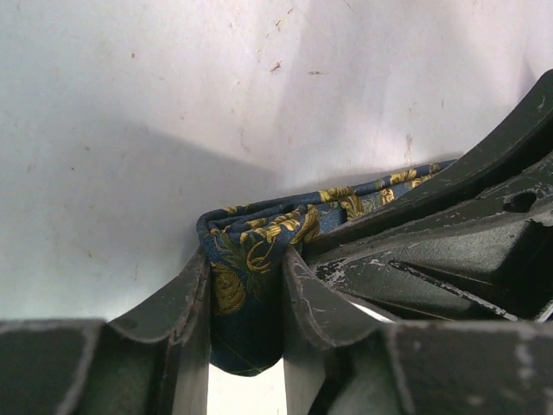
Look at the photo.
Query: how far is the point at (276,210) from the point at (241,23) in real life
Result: 8.4 centimetres.
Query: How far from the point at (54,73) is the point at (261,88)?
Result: 9.1 centimetres.
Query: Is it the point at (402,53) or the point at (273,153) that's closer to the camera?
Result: The point at (273,153).
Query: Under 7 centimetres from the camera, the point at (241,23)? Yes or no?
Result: No.
